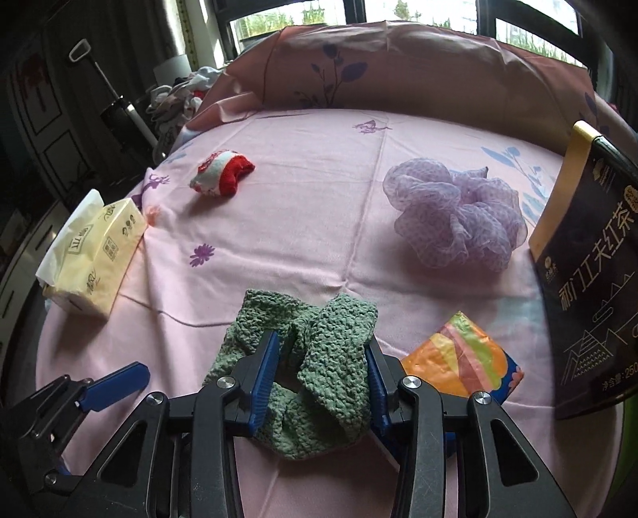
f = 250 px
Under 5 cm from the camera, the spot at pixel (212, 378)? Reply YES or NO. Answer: NO
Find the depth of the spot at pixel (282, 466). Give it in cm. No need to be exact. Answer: Roughly 9 cm from the viewpoint.
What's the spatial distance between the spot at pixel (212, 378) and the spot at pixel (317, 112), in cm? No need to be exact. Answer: roughly 43 cm
